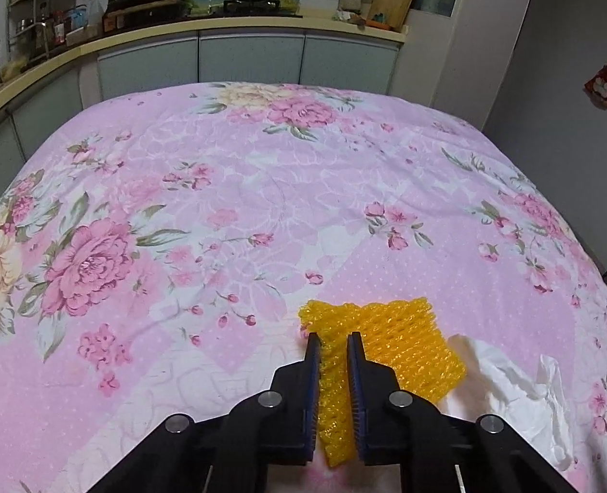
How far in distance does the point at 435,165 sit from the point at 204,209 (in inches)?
8.97

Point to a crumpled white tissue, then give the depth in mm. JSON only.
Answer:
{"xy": [518, 384], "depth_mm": 94}

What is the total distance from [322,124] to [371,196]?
0.129 metres

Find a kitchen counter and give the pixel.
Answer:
[186,25]

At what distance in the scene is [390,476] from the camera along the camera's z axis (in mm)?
95

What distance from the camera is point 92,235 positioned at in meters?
0.171

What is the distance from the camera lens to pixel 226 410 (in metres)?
0.111

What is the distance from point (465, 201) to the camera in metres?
0.243

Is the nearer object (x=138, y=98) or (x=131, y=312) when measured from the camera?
(x=131, y=312)

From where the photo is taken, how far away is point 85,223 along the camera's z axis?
17.8 cm

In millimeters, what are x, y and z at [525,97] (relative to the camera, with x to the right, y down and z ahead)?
(1626, -1189, 1566)

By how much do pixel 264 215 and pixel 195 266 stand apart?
6.0cm

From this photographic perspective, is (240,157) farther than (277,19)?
No

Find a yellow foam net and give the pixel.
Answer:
[398,340]

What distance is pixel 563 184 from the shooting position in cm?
145.1

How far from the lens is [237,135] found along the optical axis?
273mm

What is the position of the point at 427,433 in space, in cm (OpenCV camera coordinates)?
(2.8, 4.4, 5.5)

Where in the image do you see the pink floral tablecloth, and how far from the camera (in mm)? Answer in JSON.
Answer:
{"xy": [234, 201], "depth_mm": 206}

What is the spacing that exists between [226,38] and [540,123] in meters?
2.103

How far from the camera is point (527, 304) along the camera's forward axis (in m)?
0.166

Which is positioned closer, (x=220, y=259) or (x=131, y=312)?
(x=131, y=312)
